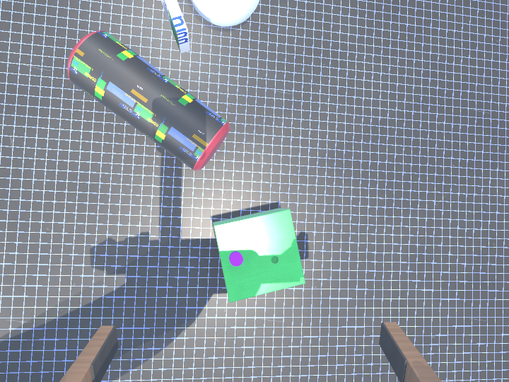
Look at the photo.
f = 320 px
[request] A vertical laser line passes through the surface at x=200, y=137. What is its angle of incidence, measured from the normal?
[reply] Approximately 7°.
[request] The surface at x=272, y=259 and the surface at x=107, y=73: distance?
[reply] Approximately 8.0 in.
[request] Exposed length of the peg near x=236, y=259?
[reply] Approximately 0.3 in.
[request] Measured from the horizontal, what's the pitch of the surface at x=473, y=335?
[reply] Approximately 0°.
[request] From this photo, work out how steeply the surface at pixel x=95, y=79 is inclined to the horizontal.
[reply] Approximately 35°.
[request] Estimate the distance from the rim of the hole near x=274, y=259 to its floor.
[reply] Approximately 0.2 in.
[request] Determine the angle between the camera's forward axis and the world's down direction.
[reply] Approximately 8°.
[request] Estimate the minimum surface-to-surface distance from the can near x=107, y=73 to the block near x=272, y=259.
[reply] Approximately 2.0 in.
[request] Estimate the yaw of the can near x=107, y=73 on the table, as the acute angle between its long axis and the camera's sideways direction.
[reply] Approximately 36°.
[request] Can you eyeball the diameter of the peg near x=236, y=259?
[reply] Approximately 0.4 in.
